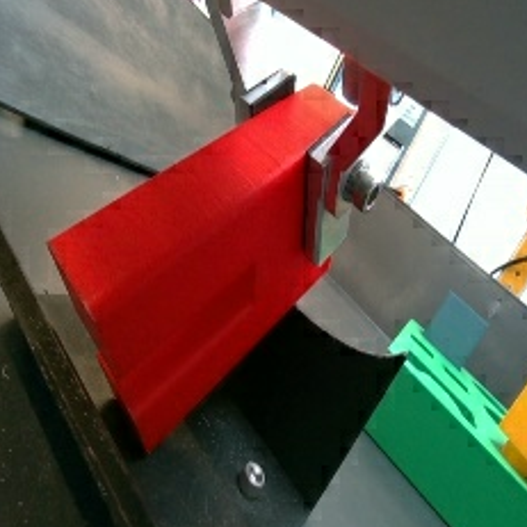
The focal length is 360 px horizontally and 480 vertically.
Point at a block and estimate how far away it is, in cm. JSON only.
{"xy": [195, 284], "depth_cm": 10.1}
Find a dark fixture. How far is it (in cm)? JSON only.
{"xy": [286, 430], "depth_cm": 16.5}
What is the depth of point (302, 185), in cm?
12.1
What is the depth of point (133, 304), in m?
0.09
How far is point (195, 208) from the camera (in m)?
0.10
